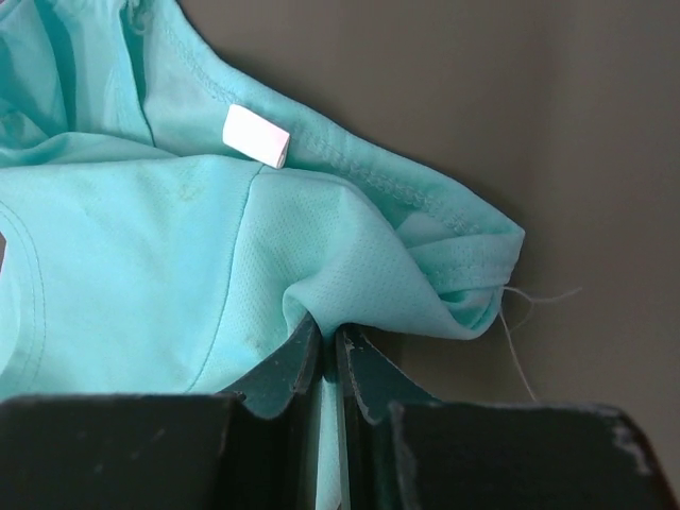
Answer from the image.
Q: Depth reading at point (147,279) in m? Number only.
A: 0.174
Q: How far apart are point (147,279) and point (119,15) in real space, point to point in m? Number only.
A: 0.106
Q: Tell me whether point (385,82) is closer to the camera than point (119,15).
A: yes
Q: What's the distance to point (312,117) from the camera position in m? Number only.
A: 0.140
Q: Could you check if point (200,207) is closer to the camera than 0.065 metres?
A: no
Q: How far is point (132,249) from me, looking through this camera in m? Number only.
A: 0.173
